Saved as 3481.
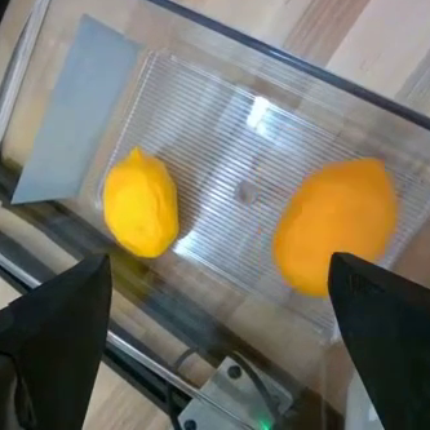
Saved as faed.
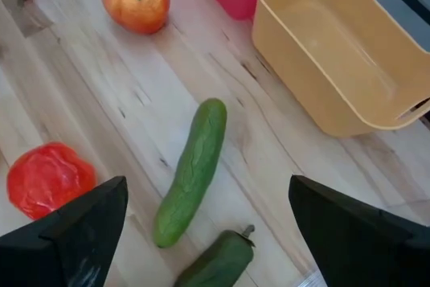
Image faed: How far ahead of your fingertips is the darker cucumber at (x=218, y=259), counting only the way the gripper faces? 97 mm
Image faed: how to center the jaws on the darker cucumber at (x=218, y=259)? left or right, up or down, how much right 20 mm and down 133 mm
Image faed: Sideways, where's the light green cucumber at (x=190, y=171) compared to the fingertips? left 6 mm
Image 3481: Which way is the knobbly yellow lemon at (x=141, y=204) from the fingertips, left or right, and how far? left 36 mm
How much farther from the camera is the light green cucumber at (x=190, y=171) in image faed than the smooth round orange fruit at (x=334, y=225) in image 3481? 39 mm
